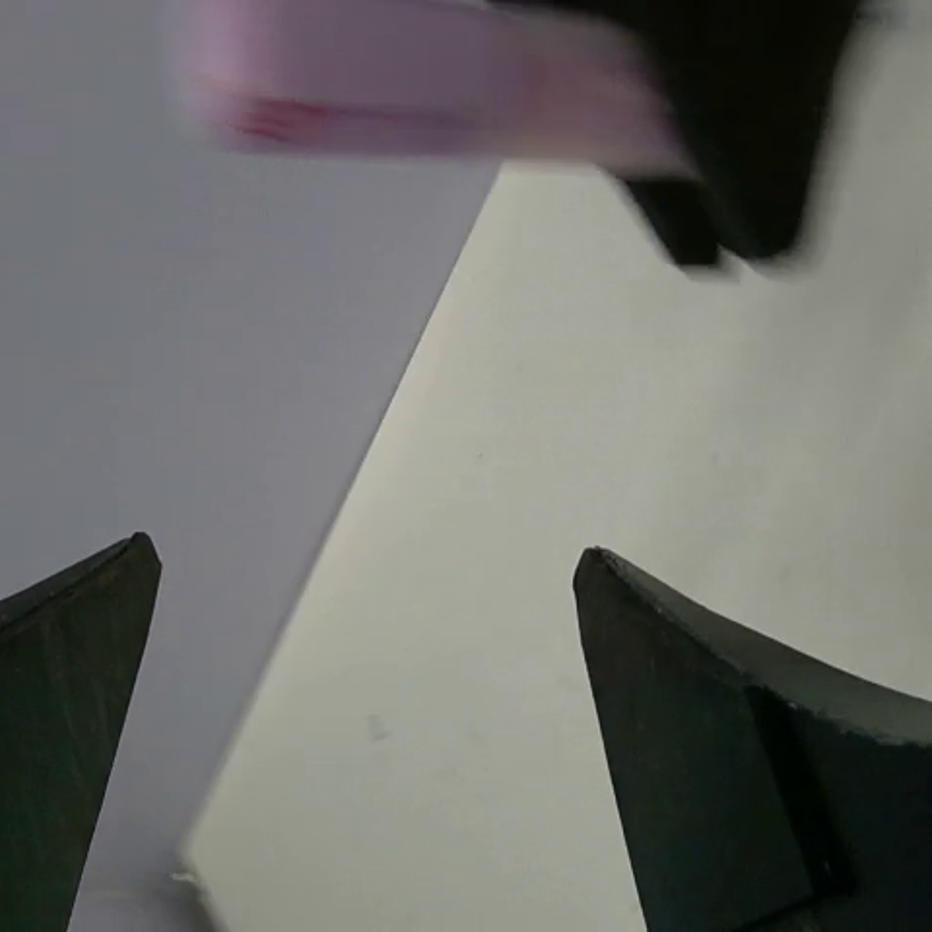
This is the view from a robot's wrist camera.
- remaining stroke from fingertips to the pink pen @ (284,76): 3.1 cm
